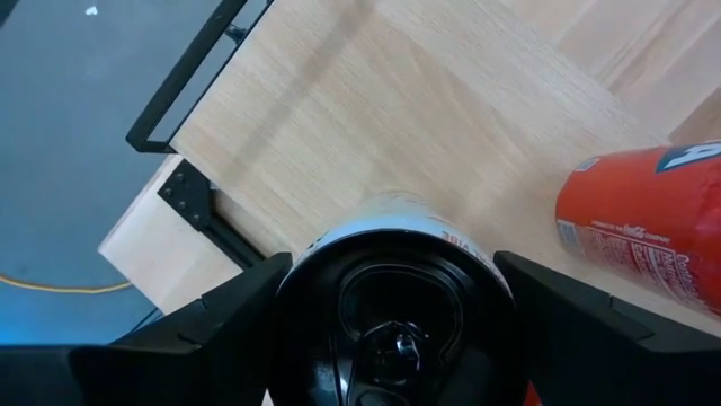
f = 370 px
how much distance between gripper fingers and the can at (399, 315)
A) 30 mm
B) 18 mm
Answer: A
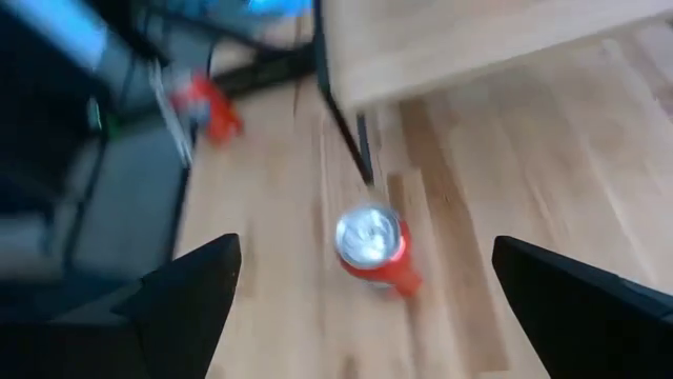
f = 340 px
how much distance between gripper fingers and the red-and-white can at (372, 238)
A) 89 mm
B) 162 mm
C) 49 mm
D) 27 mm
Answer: B
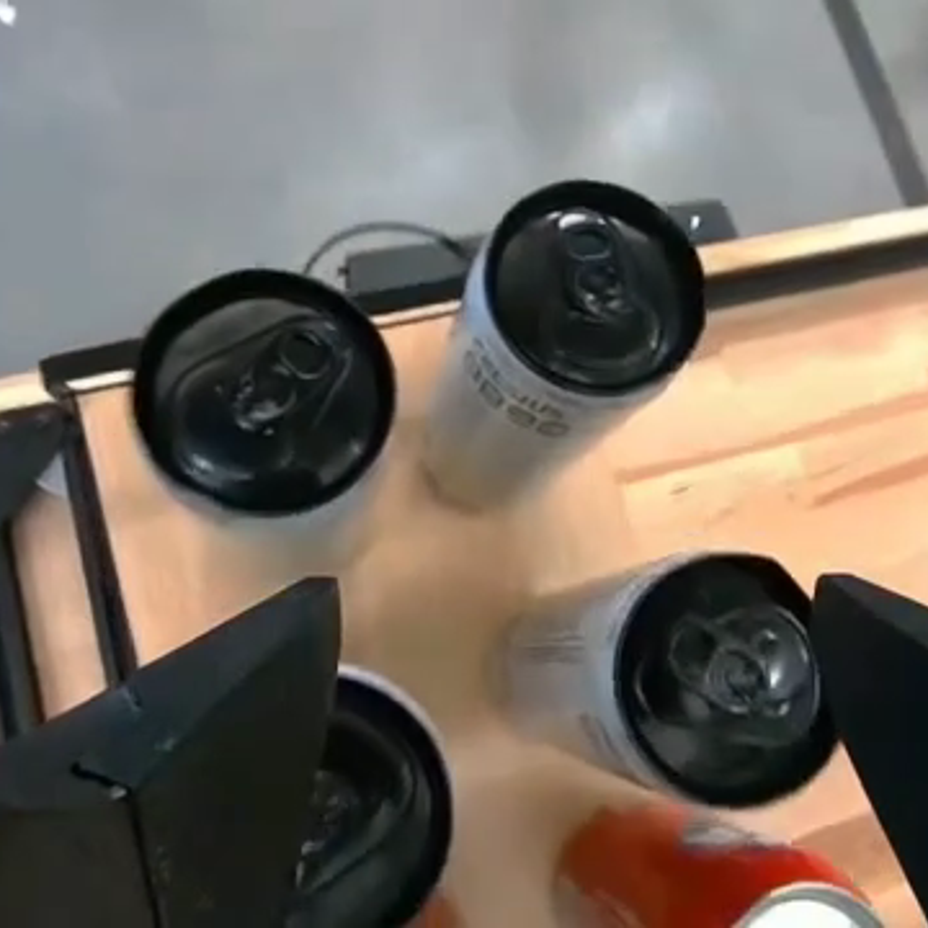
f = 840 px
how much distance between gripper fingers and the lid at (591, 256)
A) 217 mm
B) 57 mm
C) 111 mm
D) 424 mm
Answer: C
